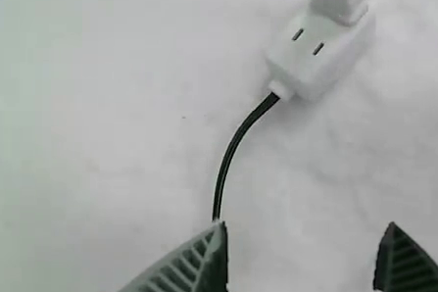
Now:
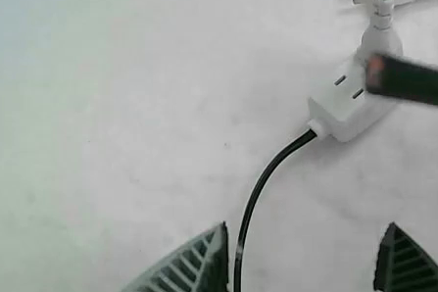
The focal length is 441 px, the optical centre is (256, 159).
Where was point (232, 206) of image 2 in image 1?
[201, 184]
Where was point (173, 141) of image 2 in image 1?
[127, 120]
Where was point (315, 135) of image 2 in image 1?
[278, 98]
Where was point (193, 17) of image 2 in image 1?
out of view
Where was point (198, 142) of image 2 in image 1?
[154, 119]
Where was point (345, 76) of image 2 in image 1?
[302, 29]
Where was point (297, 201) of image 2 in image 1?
[269, 171]
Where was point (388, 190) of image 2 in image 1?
[362, 149]
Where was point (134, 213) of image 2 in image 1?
[100, 204]
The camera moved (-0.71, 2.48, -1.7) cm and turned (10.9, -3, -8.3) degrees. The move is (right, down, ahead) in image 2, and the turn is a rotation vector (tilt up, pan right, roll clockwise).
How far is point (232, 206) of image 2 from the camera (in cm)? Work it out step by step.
Match in image 1: (201, 184)
Lens distortion: small
With the camera's turn undone = (201, 184) rotated by (-10.9, 3, 8.3) degrees = (214, 263)
Parallax in y = 263 - 206 = 57 px
Pixels from centre = 263 - 159 = 104 px
Depth = (focal length × move down - pixels from centre × move ahead) / parallax = (441 × 2.48 - 104 × (-1.7)) / 57 = (1093.68 - (-176.8)) / 57 = 1270.48 / 57 = 22.3 cm
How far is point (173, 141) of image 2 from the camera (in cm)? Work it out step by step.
Match in image 1: (127, 120)
Lens distortion: small
With the camera's turn undone = (127, 120) rotated by (-10.9, 3, 8.3) degrees = (153, 188)
Parallax in y = 188 - 141 = 47 px
Pixels from centre = 188 - 159 = 29 px
Depth = (focal length × move down - pixels from centre × move ahead) / parallax = (441 × 2.48 - 29 × (-1.7)) / 47 = (1093.68 - (-49.3)) / 47 = 1142.98 / 47 = 24.3 cm
